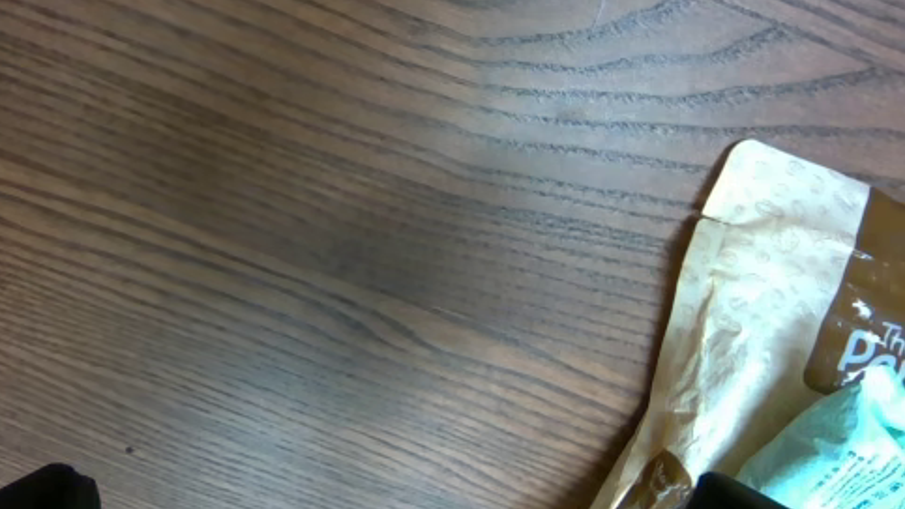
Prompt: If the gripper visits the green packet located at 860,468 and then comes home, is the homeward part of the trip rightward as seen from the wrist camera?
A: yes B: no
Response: B

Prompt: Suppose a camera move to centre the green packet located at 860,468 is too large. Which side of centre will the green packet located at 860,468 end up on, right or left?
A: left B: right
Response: A

